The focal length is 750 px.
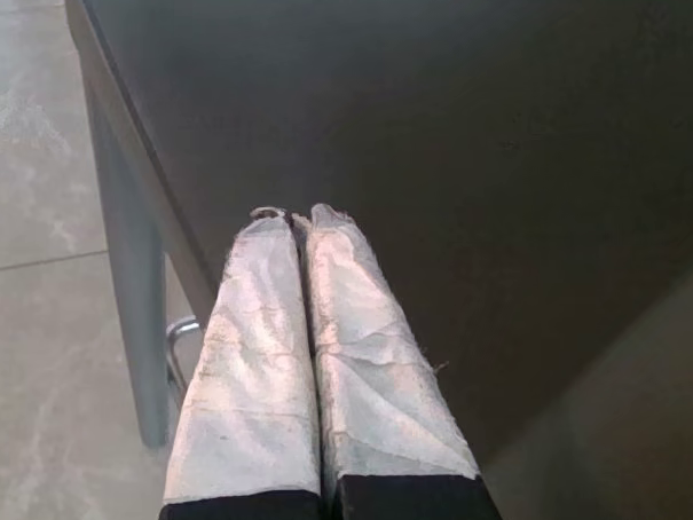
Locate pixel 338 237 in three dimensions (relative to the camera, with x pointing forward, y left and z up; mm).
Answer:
(120, 2, 4)

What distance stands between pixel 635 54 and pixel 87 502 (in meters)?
0.676

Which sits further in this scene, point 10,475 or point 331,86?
point 10,475

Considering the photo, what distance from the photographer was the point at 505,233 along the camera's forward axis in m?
0.304

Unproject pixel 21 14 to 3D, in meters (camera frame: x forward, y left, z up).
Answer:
(1.327, 0.612, 0.465)

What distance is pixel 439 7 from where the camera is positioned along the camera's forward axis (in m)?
0.403

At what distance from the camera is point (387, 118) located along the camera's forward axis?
1.114 feet

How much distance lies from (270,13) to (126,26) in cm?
7.3

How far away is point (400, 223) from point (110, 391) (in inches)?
26.29

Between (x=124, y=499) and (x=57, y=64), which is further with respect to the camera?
(x=57, y=64)

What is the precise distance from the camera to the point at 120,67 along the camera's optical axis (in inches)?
13.26

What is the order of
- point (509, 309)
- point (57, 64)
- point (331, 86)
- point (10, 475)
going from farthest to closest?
point (57, 64) > point (10, 475) > point (331, 86) > point (509, 309)

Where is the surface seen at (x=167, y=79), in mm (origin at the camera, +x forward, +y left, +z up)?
(334, 82, 83)

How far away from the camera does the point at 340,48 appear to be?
36.6cm

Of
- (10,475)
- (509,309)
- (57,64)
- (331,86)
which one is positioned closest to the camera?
(509,309)

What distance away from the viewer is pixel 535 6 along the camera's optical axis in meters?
0.414

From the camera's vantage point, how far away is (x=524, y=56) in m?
0.384

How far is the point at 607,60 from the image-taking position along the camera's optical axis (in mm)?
391

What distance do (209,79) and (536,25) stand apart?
0.578ft

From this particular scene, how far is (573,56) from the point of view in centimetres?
38.9

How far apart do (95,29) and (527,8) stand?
225mm

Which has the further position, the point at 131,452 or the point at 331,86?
the point at 131,452

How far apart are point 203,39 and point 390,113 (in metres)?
0.098
